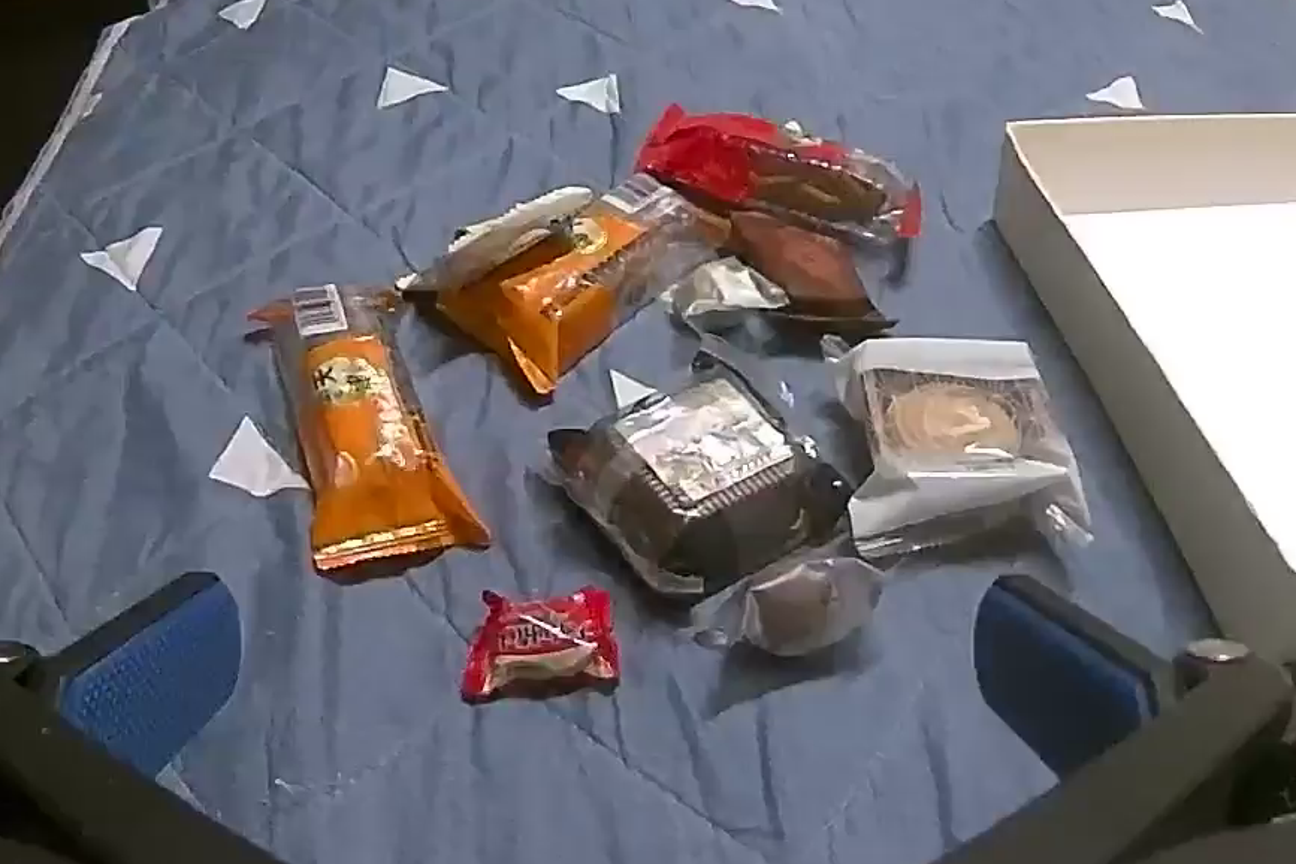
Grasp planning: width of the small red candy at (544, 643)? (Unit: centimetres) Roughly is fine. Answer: Just about 3 centimetres.
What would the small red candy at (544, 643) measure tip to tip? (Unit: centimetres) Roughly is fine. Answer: It comes to about 4 centimetres.
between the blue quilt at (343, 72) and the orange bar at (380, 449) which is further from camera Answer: The blue quilt is further.
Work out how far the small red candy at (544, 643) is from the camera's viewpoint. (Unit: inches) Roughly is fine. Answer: Depth: 12 inches.
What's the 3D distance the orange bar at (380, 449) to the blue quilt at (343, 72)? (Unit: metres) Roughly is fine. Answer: I'd say 0.30 metres.
